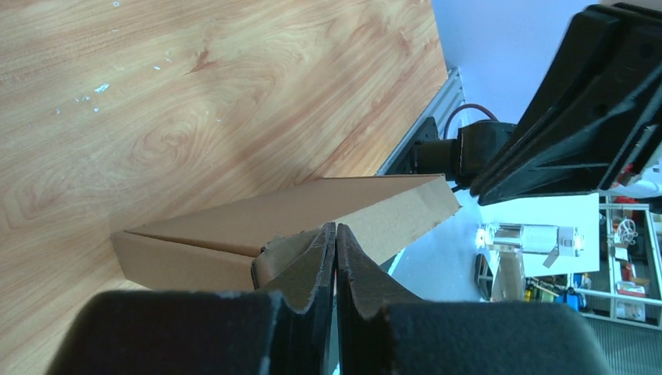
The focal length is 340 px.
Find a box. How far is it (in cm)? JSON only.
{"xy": [191, 251], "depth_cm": 15.1}
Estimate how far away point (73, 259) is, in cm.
18.6
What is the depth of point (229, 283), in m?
0.138
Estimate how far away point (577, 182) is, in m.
0.220
